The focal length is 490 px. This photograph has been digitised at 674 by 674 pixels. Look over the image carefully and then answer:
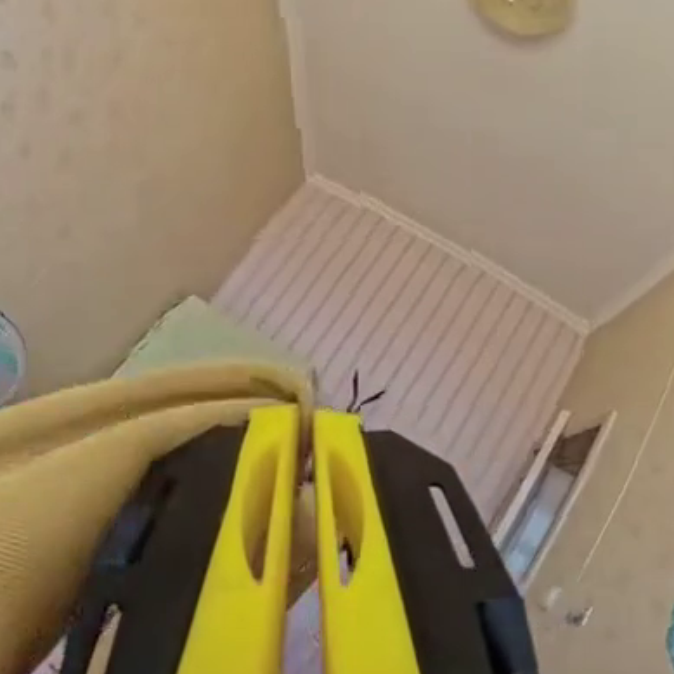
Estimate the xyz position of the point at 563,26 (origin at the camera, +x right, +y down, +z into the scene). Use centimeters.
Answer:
(78.4, -110.4, 145.0)

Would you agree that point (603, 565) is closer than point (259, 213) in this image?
Yes

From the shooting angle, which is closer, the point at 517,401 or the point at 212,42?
the point at 212,42

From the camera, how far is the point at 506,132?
1.97m

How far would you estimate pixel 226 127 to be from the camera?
1993 mm

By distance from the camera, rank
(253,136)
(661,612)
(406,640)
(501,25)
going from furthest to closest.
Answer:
(253,136) > (501,25) > (661,612) > (406,640)

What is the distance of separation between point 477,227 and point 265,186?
1.14m

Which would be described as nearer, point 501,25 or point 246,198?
point 501,25

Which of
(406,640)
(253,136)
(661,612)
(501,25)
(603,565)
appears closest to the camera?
(406,640)

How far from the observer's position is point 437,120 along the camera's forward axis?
210.1 centimetres

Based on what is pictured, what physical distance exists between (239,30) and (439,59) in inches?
30.64

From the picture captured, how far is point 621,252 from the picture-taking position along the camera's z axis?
2147 millimetres

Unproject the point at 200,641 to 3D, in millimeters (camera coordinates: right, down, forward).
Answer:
(-20, 45, 61)

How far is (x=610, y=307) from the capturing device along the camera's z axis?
8.218 feet

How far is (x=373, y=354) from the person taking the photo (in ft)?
8.33

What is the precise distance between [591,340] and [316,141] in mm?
1884

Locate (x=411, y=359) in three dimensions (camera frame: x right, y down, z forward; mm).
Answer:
(389, 111, 2542)

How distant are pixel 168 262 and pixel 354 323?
39.28 inches

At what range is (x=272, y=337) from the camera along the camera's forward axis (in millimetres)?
2549

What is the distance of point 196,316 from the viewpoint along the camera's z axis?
7.701 ft

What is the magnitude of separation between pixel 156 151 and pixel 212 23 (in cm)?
51.5

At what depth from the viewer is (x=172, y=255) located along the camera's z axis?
7.093 ft

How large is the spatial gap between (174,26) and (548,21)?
4.077 ft
